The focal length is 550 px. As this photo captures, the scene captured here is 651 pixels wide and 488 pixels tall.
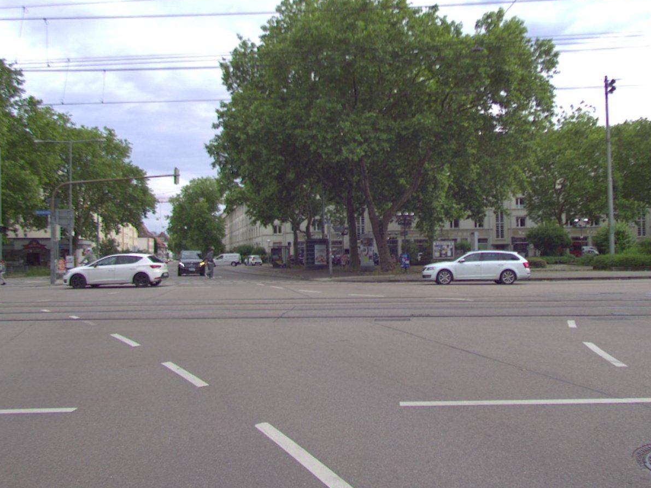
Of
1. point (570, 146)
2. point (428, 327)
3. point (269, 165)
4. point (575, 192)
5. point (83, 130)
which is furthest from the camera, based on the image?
point (83, 130)

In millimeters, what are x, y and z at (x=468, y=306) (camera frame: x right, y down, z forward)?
(3414, 1451, 12865)

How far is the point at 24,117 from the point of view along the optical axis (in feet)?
156

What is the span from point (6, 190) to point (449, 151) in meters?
33.5

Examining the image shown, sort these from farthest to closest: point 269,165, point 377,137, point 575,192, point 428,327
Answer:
point 575,192 > point 269,165 > point 377,137 > point 428,327

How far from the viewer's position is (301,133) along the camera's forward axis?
99.9 ft

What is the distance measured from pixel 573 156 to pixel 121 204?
54.8 metres

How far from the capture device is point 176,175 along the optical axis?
30.4m

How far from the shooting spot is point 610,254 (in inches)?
1360

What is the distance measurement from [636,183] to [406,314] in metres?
58.9

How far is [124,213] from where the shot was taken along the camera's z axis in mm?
71086

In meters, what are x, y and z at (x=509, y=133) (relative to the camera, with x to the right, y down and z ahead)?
(10.28, -5.97, 29.84)

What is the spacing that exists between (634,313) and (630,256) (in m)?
24.5

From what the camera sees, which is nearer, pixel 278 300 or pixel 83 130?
pixel 278 300

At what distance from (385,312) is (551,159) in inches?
2129

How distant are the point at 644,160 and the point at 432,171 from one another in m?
34.6

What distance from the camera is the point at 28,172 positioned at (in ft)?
155

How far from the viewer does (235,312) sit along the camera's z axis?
12.9 meters

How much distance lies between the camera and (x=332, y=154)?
30867mm

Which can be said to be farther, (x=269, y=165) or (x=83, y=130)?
(x=83, y=130)

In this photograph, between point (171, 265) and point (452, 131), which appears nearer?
point (171, 265)

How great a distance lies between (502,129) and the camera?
98.9 feet

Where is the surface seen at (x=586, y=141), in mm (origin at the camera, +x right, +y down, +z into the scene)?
(30290, -11549, 61545)
